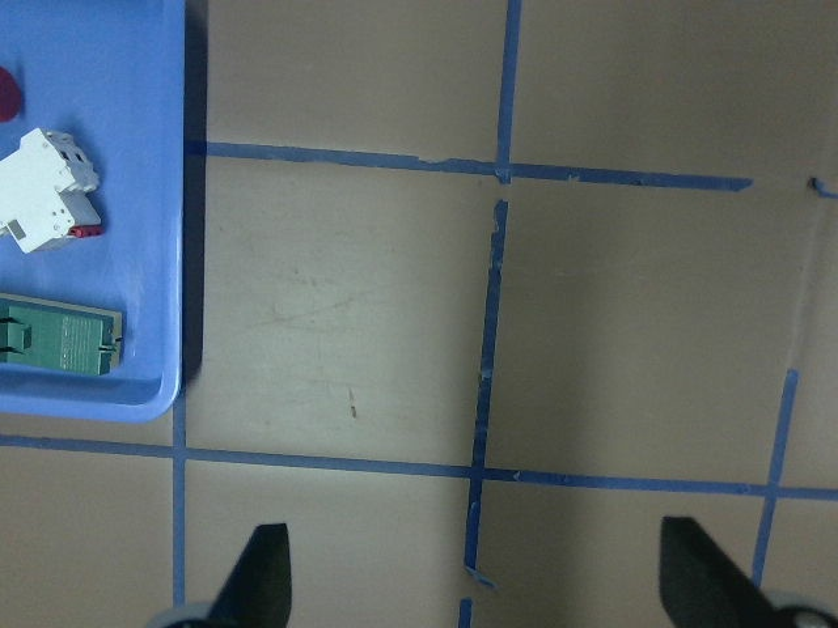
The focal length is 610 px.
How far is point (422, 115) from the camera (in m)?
0.45
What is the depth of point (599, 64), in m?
0.44
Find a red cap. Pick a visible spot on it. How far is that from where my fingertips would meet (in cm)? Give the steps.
Where the fingertips would meet: at (469, 533), depth ~ 16.0 cm
Red cap: at (7, 92), depth ~ 43.2 cm
Forward = object depth - fingertip depth = 43.2 - 16.0 = 27.2 cm
Right of the fingertips ~ -31.2 cm
Down from the fingertips ~ -21.7 cm
Distance = sqrt(forward**2 + right**2 + down**2) = sqrt(27.2**2 + (-31.2)**2 + (-21.7)**2) = 46.7 cm
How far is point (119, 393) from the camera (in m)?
0.46
